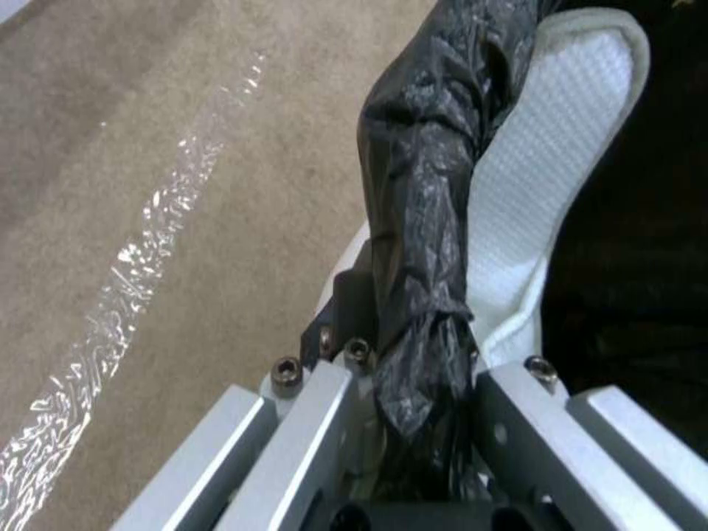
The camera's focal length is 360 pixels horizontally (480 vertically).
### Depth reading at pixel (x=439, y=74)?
4.3 inches.

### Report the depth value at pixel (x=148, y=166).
17.0 inches.

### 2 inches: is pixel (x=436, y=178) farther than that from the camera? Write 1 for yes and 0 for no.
1

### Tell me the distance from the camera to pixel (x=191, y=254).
16.4 inches.

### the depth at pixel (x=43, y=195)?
15.0 inches.

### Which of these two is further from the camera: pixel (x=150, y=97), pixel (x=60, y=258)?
Pixel (x=150, y=97).

